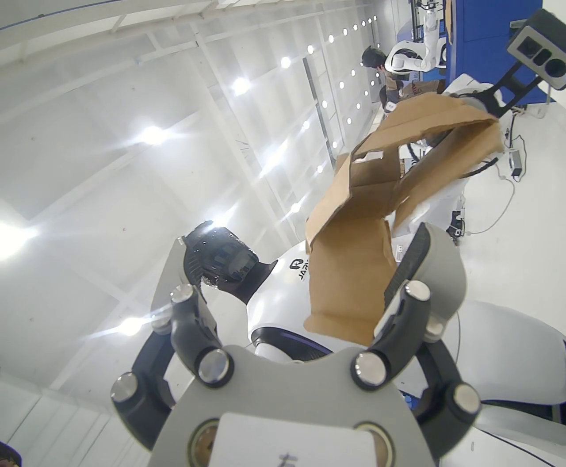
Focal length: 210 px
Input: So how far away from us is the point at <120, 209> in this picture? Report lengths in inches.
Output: Roughly 124.3 inches from the viewpoint.
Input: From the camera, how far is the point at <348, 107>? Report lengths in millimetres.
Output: That's 6803 millimetres.
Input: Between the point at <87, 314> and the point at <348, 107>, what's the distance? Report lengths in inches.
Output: Approximately 318.2 inches.
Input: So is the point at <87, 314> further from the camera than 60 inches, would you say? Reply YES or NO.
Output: YES
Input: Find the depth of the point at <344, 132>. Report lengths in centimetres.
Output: Looks like 682.8 centimetres.
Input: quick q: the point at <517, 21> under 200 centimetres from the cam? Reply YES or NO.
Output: YES
